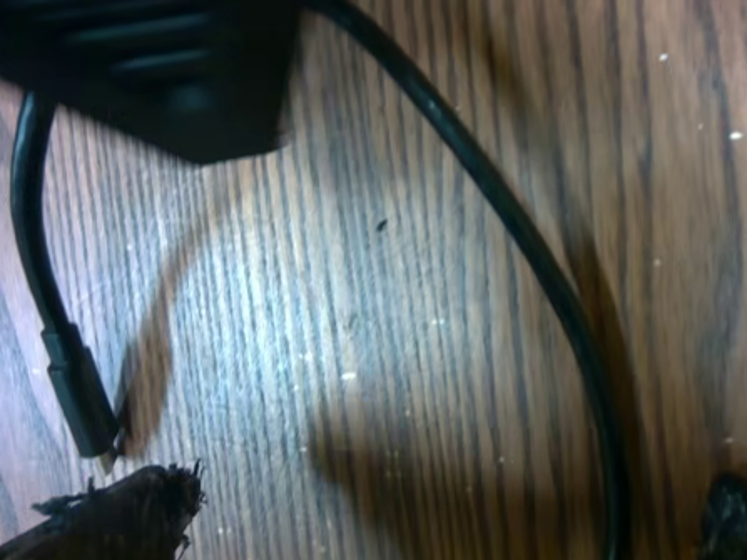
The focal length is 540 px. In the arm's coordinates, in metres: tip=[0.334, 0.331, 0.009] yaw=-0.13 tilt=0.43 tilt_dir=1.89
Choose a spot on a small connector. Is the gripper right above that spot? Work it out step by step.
Small connector: pixel (74, 370)
Where the gripper would land: (465, 465)
Offset right in the picture ≈ -0.089 m
Offset up in the picture ≈ 0.017 m
Picture right, in the arm's axes = (cos(yaw), sin(yaw)) = (cos(-0.13), sin(-0.13)) = (0.992, -0.130)
Picture up, in the arm's axes = (-sin(yaw), cos(yaw)) = (0.130, 0.992)
Move = offset right × picture right + offset up × picture up = -0.089 × (0.992, -0.130) + 0.017 × (0.130, 0.992) = (-0.086, 0.028) m
Target = tip + move = (0.334, 0.331) + (-0.086, 0.028) = (0.248, 0.359) m
Distance to move = √((-0.086)² + 0.028²) = 0.090 m
Lined up (within 0.02 m)? 0.090 ≥ 0.02, so no
